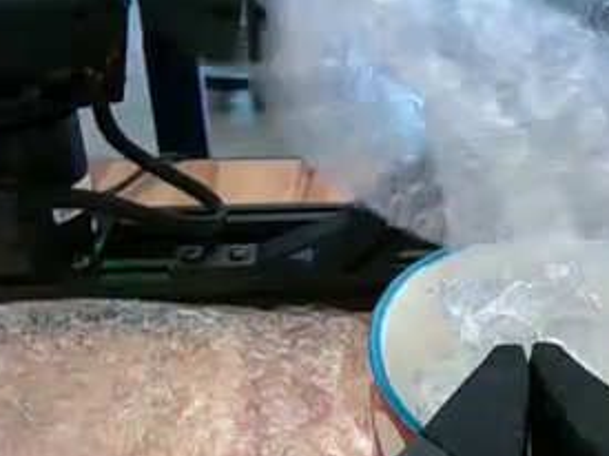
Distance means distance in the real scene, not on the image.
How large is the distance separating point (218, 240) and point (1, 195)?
3.52 inches

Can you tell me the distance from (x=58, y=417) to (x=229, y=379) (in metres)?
0.06

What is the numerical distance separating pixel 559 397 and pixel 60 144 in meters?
0.27

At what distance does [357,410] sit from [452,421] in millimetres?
189

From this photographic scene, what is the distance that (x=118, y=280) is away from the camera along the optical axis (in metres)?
0.33

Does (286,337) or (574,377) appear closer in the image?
(574,377)

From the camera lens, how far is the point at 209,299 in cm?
32.4

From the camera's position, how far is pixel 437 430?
74 millimetres

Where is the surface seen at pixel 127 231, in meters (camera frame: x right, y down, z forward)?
(-0.082, 0.002, 0.370)

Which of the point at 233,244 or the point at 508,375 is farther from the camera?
the point at 233,244

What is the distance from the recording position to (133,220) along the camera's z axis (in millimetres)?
356

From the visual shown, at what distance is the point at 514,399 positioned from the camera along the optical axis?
80mm

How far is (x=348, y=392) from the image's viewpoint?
26.7 cm

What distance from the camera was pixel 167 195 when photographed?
0.42 m

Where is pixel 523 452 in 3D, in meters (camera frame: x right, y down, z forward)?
(0.023, 0.024, 0.071)

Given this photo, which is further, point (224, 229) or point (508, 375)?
point (224, 229)

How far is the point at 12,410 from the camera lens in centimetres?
27.6

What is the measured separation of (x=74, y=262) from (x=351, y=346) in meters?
0.14

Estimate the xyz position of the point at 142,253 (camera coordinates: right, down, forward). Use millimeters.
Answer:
(-72, 12, 355)

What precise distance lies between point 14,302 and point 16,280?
0.034ft

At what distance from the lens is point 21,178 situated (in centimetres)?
31.3
